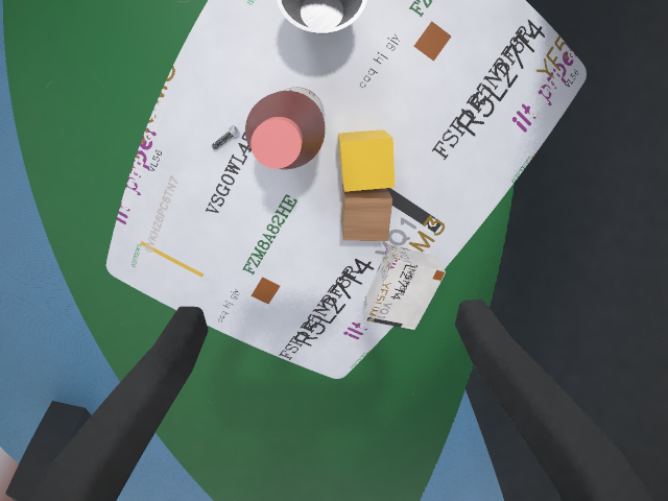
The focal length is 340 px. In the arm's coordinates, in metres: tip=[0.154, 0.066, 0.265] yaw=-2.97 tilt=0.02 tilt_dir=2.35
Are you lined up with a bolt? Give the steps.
Bolt: at (225, 137)
Going straight down, the gripper lands at: (324, 149)
Gap right in the picture ≈ -0.103 m
Gap up in the picture ≈ 0.021 m
Picture right, in the arm's axes = (cos(yaw), sin(yaw)) = (cos(-2.97), sin(-2.97)) = (-0.985, -0.171)
Picture up, in the arm's axes = (-sin(yaw), cos(yaw)) = (0.171, -0.985)
Move = gap right × picture right + gap up × picture up = -0.103 × (-0.985, -0.171) + 0.021 × (0.171, -0.985) = (0.105, -0.003) m
Goal = tip + move = (0.154, 0.066) + (0.105, -0.003) = (0.259, 0.063) m
Distance to move = √(0.105² + (-0.003)²) = 0.105 m
Lined up (within 0.02 m)? 0.105 ≥ 0.02, so no
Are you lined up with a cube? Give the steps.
Cube: at (366, 160)
Going straight down, the gripper lands at: (324, 149)
Gap right in the picture ≈ 0.039 m
Gap up in the picture ≈ -0.001 m
Picture right, in the arm's axes = (cos(yaw), sin(yaw)) = (cos(-2.97), sin(-2.97)) = (-0.985, -0.171)
Picture up, in the arm's axes = (-sin(yaw), cos(yaw)) = (0.171, -0.985)
Move = gap right × picture right + gap up × picture up = 0.039 × (-0.985, -0.171) + (-0.001) × (0.171, -0.985) = (-0.039, -0.006) m
Goal = tip + move = (0.154, 0.066) + (-0.039, -0.006) = (0.115, 0.060) m
Distance to move = √((-0.039)² + (-0.006)²) = 0.039 m
Lined up (within 0.02 m)? 0.039 ≥ 0.02, so no
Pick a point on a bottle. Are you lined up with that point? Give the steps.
Bottle: at (282, 133)
Going straight down, the gripper lands at: (324, 149)
Gap right in the picture ≈ -0.025 m
Gap up in the picture ≈ 0.045 m
Picture right, in the arm's axes = (cos(yaw), sin(yaw)) = (cos(-2.97), sin(-2.97)) = (-0.985, -0.171)
Picture up, in the arm's axes = (-sin(yaw), cos(yaw)) = (0.171, -0.985)
Move = gap right × picture right + gap up × picture up = -0.025 × (-0.985, -0.171) + 0.045 × (0.171, -0.985) = (0.032, -0.040) m
Goal = tip + move = (0.154, 0.066) + (0.032, -0.040) = (0.186, 0.026) m
Distance to move = √(0.032² + (-0.040)²) = 0.051 m
Lined up (within 0.02 m)? 0.051 ≥ 0.02, so no
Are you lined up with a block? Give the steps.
Block: at (365, 215)
Going straight down, the gripper lands at: (324, 149)
Gap right in the picture ≈ 0.040 m
Gap up in the picture ≈ -0.059 m
Picture right, in the arm's axes = (cos(yaw), sin(yaw)) = (cos(-2.97), sin(-2.97)) = (-0.985, -0.171)
Picture up, in the arm's axes = (-sin(yaw), cos(yaw)) = (0.171, -0.985)
Move = gap right × picture right + gap up × picture up = 0.040 × (-0.985, -0.171) + (-0.059) × (0.171, -0.985) = (-0.049, 0.051) m
Goal = tip + move = (0.154, 0.066) + (-0.049, 0.051) = (0.105, 0.117) m
Distance to move = √((-0.049)² + 0.051²) = 0.071 m
Lined up (within 0.02 m)? 0.071 ≥ 0.02, so no
